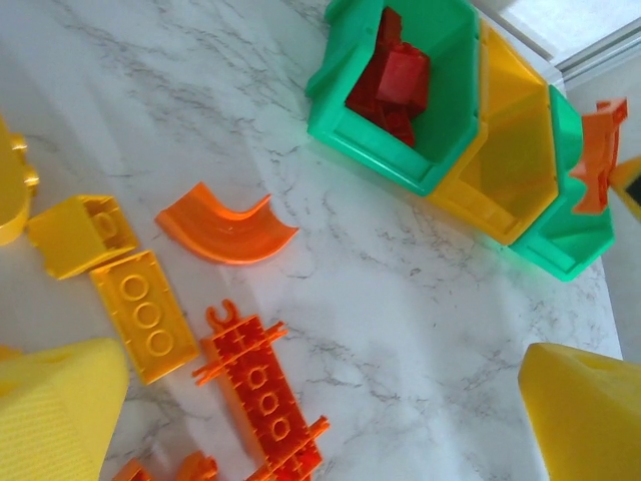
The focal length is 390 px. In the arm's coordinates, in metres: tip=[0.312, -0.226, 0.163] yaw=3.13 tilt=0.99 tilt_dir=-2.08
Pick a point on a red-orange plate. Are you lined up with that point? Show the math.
Red-orange plate: at (262, 396)
Spot straight below the gripper: (166, 361)
Error right in the picture: about 0.051 m
Error up in the picture: about -0.017 m
Picture right, in the arm's axes = (cos(yaw), sin(yaw)) = (cos(3.13), sin(3.13)) = (-1.000, 0.012)
Picture up, in the arm's axes = (-sin(yaw), cos(yaw)) = (-0.012, -1.000)
Move = error right * picture right + error up * picture up = 0.051 * (-1.000, 0.012) + (-0.017) * (-0.012, -1.000) = (-0.051, 0.018) m
Goal = tip + move = (0.312, -0.226) + (-0.051, 0.018) = (0.261, -0.208) m
Distance to move = sqrt((-0.051)^2 + 0.018^2) = 0.054 m
Lined up (within 0.02 m)? 0.054 >= 0.02, so no
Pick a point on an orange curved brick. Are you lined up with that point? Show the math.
Orange curved brick: at (225, 225)
Spot straight below the gripper: (166, 361)
Error right in the picture: about 0.025 m
Error up in the picture: about 0.079 m
Picture right, in the arm's axes = (cos(yaw), sin(yaw)) = (cos(3.13), sin(3.13)) = (-1.000, 0.012)
Picture up, in the arm's axes = (-sin(yaw), cos(yaw)) = (-0.012, -1.000)
Move = error right * picture right + error up * picture up = 0.025 * (-1.000, 0.012) + 0.079 * (-0.012, -1.000) = (-0.026, -0.079) m
Goal = tip + move = (0.312, -0.226) + (-0.026, -0.079) = (0.286, -0.305) m
Distance to move = sqrt((-0.026)^2 + (-0.079)^2) = 0.083 m
Lined up (within 0.02 m)? 0.083 >= 0.02, so no
